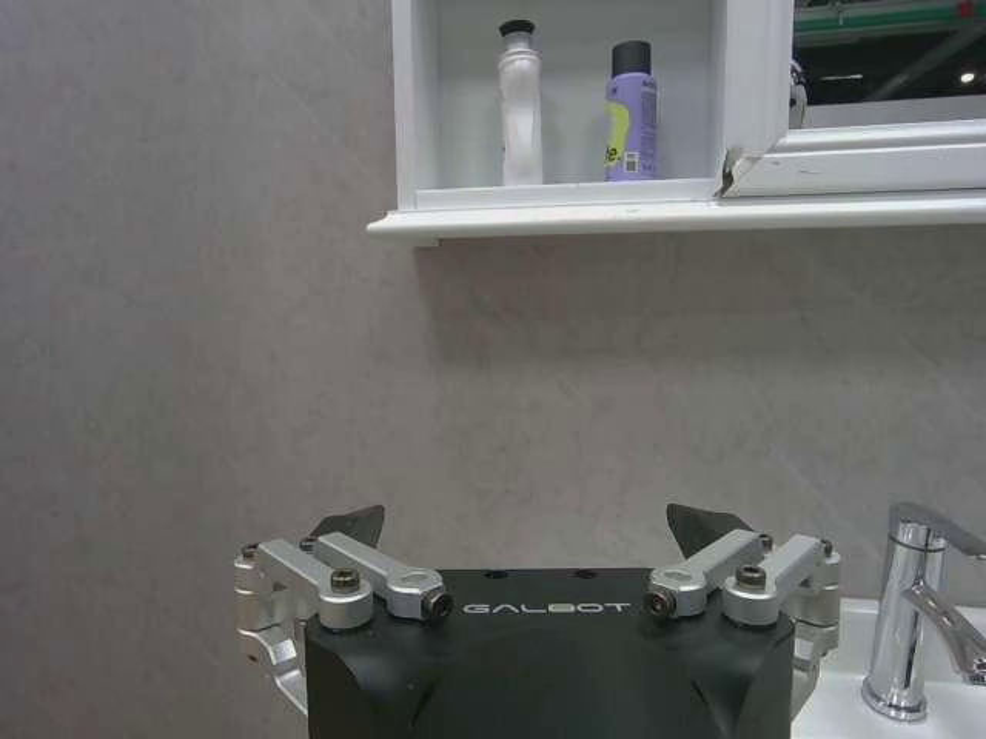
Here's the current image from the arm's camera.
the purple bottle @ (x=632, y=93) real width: 40 mm
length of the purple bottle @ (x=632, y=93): 114 mm
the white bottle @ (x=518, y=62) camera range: 523 mm
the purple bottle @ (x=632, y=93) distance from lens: 501 mm
